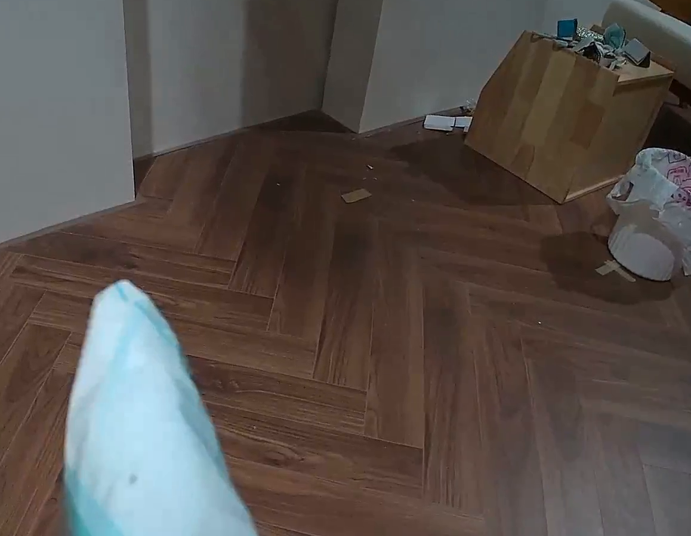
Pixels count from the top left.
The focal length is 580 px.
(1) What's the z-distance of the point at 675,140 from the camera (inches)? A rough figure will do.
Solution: 97 in.
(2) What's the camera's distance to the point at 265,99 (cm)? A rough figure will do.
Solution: 190 cm.
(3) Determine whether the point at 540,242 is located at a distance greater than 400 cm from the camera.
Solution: No.
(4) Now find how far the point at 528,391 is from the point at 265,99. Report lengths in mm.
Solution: 1191 mm.
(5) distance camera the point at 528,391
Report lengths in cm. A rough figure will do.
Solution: 123 cm.
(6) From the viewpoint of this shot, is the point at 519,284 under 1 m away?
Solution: No.
